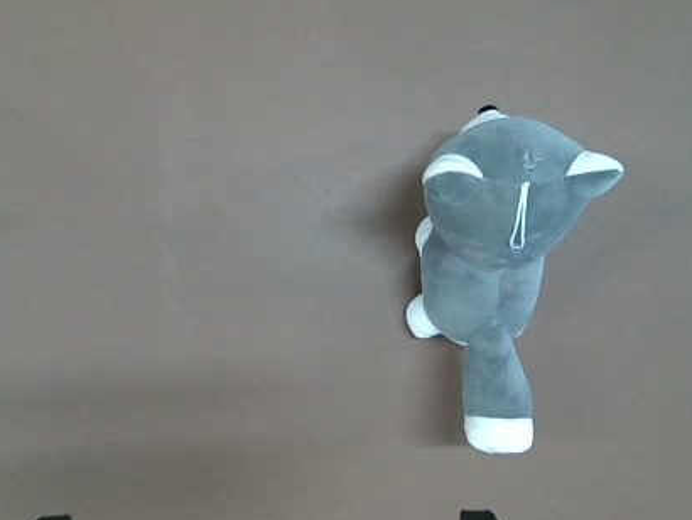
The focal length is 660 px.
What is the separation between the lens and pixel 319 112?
61.1 cm

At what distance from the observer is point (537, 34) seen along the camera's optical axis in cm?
63.0

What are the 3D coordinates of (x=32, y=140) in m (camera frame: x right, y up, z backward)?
(-0.288, 0.109, -0.588)

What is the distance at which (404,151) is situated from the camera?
61.7cm

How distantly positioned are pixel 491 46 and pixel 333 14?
0.496 feet

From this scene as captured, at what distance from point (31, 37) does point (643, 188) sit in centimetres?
58.8

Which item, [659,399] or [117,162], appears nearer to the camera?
[117,162]

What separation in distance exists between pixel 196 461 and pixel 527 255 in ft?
1.145

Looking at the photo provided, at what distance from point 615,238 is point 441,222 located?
22.7 centimetres

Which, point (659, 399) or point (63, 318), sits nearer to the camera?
point (63, 318)

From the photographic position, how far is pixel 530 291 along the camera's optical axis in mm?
536

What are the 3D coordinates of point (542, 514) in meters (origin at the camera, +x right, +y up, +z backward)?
(0.187, -0.243, -0.622)

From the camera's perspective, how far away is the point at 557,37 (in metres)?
0.631

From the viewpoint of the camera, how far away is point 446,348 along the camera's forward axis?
24.28 inches

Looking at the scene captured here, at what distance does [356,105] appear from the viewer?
0.614m

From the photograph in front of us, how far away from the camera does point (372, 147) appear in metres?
0.615

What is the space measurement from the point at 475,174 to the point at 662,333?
303 millimetres

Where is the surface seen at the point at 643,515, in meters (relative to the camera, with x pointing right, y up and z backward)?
(0.286, -0.246, -0.630)

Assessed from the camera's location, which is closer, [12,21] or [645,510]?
[12,21]

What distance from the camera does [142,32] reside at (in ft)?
1.962

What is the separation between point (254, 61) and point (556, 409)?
0.432 metres
